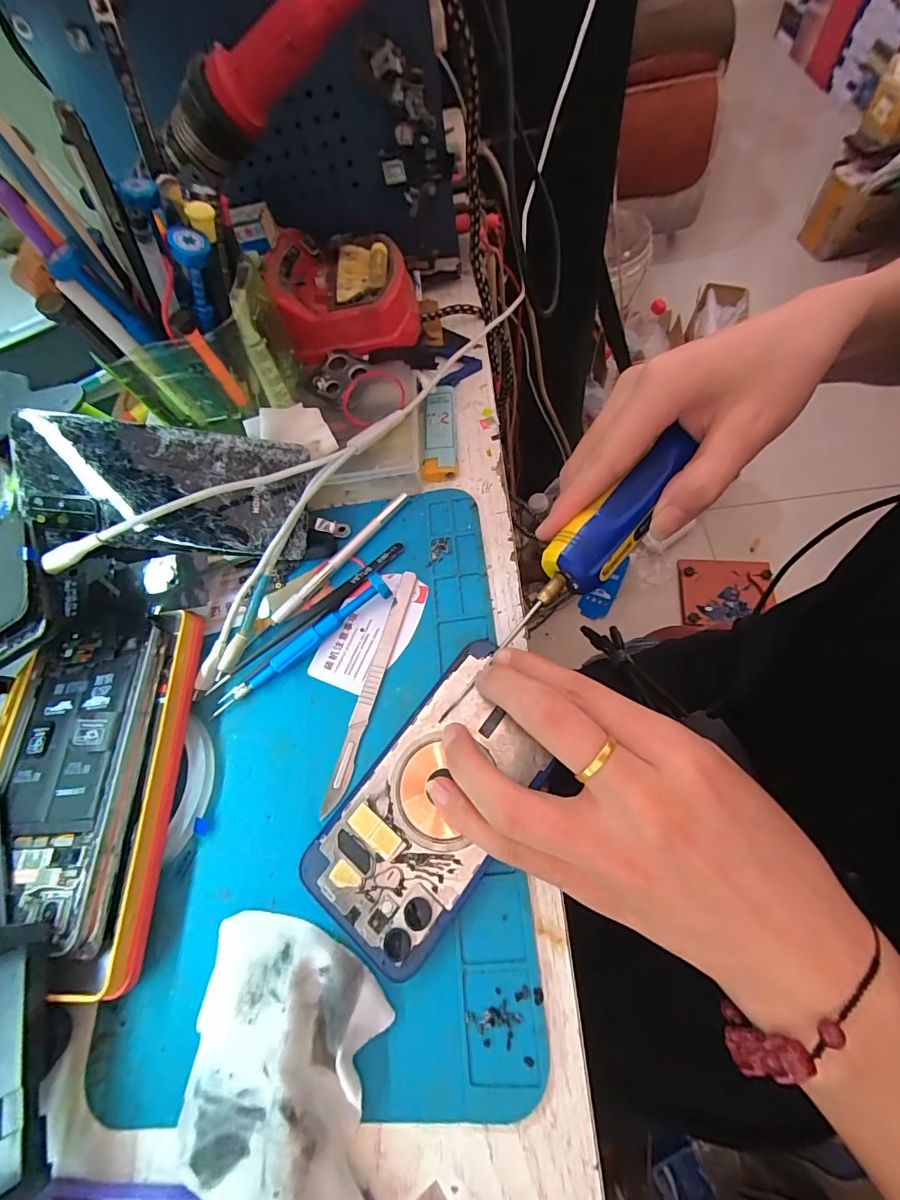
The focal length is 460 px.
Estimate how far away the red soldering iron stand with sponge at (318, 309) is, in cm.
32.6
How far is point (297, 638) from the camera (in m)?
0.27
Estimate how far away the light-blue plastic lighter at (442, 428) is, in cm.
31.7
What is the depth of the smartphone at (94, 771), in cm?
23.5
